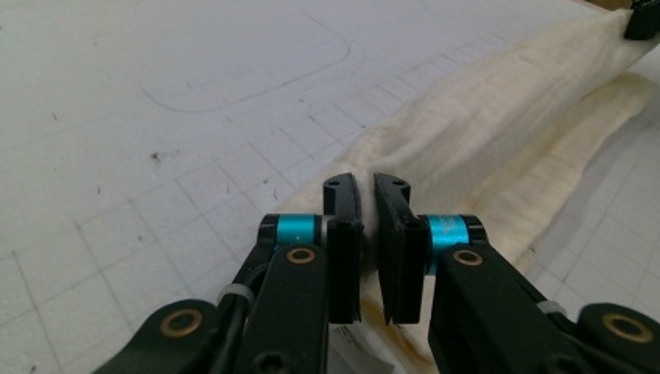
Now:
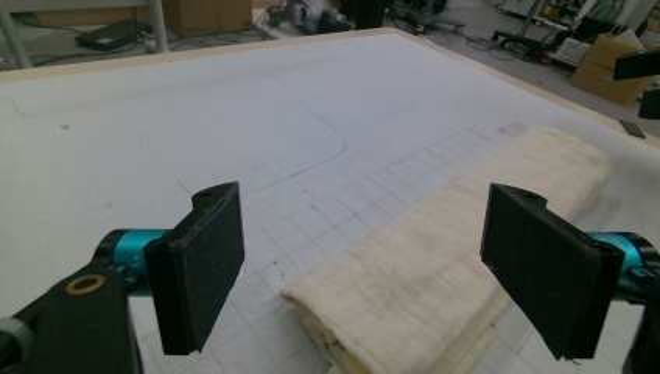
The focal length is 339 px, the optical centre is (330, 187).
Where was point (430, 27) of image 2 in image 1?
out of view
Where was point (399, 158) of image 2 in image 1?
[413, 65]
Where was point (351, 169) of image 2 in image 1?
[355, 76]
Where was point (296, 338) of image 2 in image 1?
hidden
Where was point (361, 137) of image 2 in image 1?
[367, 42]
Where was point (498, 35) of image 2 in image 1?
out of view
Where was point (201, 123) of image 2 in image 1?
[172, 26]
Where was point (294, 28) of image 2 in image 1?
out of view
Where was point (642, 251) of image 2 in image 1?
on the gripper
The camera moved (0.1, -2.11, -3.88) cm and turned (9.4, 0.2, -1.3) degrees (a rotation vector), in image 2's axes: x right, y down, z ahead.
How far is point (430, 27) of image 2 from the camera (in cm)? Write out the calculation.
In image 1: out of view, so can't triangulate
Depth by eye ≈ 319.0 cm
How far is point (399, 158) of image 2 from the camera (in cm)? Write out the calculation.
In image 1: (413, 65)
Lens distortion: small
Without the rotation = (413, 65) rotated by (-9.4, -0.2, 1.3) degrees = (410, 127)
Shift in y = 127 − 158 = -31 px
Pixels from centre = 127 − 187 = -60 px
Depth = (focal length × move down − pixels from centre × move ahead) ÷ shift = (339 × (-2.11) − (-60) × (-3.88)) ÷ (-31) = (-715.29 − 232.8) ÷ (-31) = -948.09 ÷ (-31) = 30.6 cm
